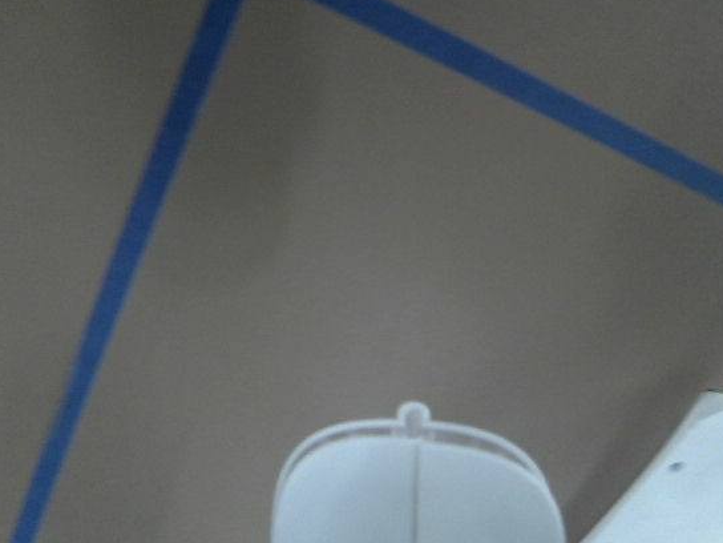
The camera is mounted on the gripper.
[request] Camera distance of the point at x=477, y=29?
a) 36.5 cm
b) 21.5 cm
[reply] b)
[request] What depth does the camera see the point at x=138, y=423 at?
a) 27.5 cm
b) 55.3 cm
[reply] a)
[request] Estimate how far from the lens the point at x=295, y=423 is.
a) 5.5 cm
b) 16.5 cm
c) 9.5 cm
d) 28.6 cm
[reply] d)
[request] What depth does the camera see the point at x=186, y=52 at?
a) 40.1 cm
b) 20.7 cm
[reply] b)
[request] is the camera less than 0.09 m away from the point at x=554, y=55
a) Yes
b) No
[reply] b)
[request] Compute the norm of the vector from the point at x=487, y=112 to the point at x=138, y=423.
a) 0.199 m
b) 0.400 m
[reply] a)
